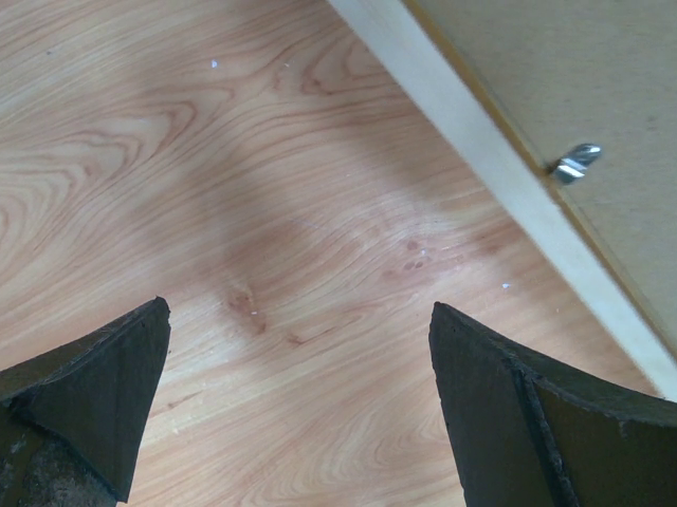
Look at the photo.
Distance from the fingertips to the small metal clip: 17.4 cm.
